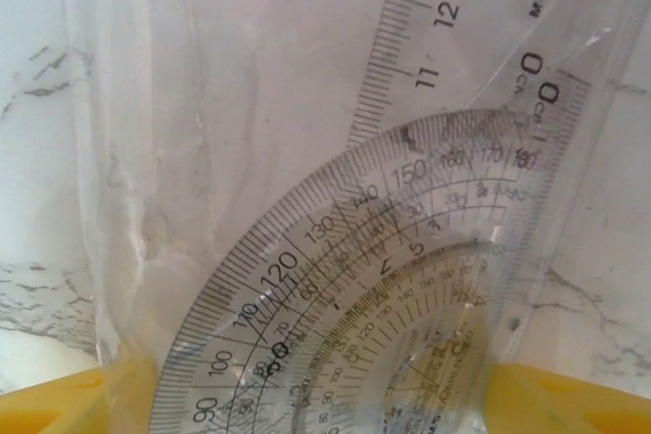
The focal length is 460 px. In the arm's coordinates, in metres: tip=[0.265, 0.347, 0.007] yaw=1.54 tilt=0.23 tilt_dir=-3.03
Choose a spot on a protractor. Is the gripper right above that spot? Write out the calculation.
Protractor: pixel (331, 311)
Where the gripper would land: (321, 382)
Gap right in the picture ~ 0.001 m
Gap up in the picture ~ 0.021 m
Picture right, in the arm's axes = (cos(yaw), sin(yaw)) = (cos(1.54), sin(1.54)) = (0.031, 1.000)
Picture up, in the arm's axes = (-sin(yaw), cos(yaw)) = (-1.000, 0.031)
Move = gap right * picture right + gap up * picture up = 0.001 * (0.031, 1.000) + 0.021 * (-1.000, 0.031) = (-0.021, 0.002) m
Goal = tip + move = (0.265, 0.347) + (-0.021, 0.002) = (0.244, 0.349) m
Length of the move = sqrt((-0.021)**2 + 0.002**2) = 0.021 m
Lined up (within 0.02 m)? 0.021 >= 0.02, so no
